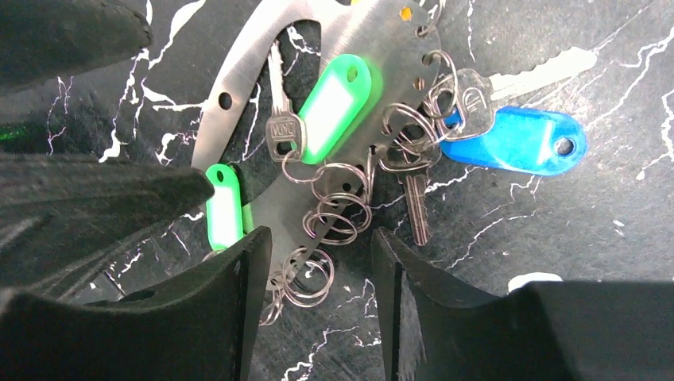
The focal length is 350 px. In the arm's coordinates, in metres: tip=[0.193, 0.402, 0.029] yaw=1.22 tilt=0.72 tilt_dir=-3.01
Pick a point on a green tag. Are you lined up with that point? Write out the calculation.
Green tag: at (340, 93)
Spot straight below the gripper: (328, 227)
Offset right in the image ≈ 0.009 m
Offset up in the image ≈ 0.059 m
Image right, in the arm's axes = (cos(yaw), sin(yaw)) = (cos(1.22), sin(1.22)) = (0.344, 0.939)
Image up, in the arm's axes = (-sin(yaw), cos(yaw)) = (-0.939, 0.344)
Move = offset right * image right + offset up * image up = 0.009 * (0.344, 0.939) + 0.059 * (-0.939, 0.344) = (-0.052, 0.029) m
Target = tip + move = (0.193, 0.402) + (-0.052, 0.029) = (0.141, 0.431) m
Length of the move = sqrt((-0.052)^2 + 0.029^2) = 0.060 m
Lined up (within 0.02 m)? 0.060 >= 0.02, so no
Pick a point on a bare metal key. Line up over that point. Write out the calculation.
Bare metal key: at (284, 128)
Spot straight below the gripper: (328, 227)
Offset right in the image ≈ -0.017 m
Offset up in the image ≈ 0.045 m
Image right, in the arm's axes = (cos(yaw), sin(yaw)) = (cos(1.22), sin(1.22)) = (0.344, 0.939)
Image up, in the arm's axes = (-sin(yaw), cos(yaw)) = (-0.939, 0.344)
Move = offset right * image right + offset up * image up = -0.017 * (0.344, 0.939) + 0.045 * (-0.939, 0.344) = (-0.048, 0.000) m
Target = tip + move = (0.193, 0.402) + (-0.048, 0.000) = (0.145, 0.402) m
Length of the move = sqrt((-0.048)^2 + 0.000^2) = 0.048 m
Lined up to begin with (within 0.02 m)? 0.048 >= 0.02, so no
